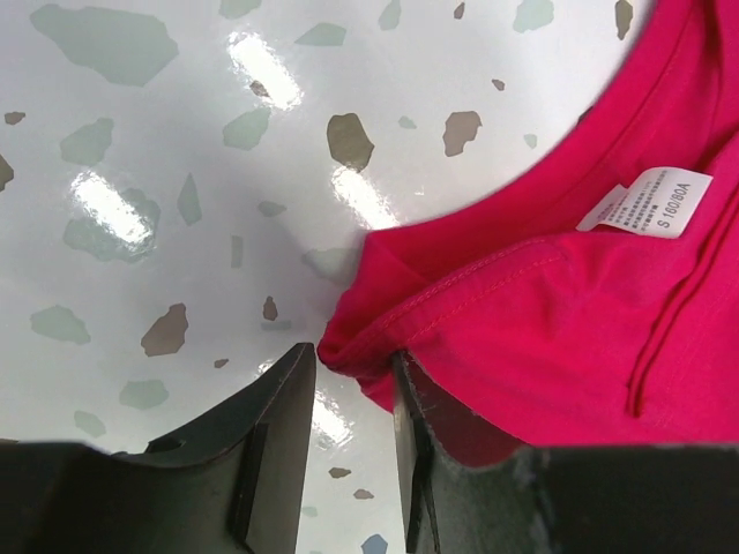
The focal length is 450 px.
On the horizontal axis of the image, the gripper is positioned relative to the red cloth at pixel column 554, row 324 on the left.
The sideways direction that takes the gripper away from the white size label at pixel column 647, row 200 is left.
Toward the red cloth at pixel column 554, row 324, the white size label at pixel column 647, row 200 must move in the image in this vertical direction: down.
